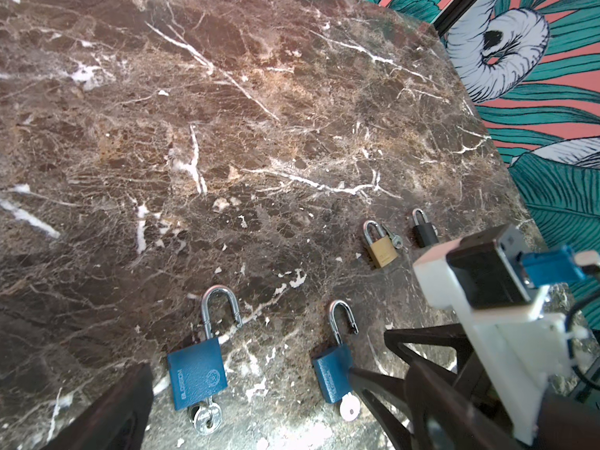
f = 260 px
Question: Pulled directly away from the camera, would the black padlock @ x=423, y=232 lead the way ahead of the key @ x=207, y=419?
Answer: yes

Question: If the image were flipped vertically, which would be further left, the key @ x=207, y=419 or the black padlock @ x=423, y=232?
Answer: the key

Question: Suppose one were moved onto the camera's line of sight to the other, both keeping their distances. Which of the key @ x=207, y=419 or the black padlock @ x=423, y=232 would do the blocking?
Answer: the key

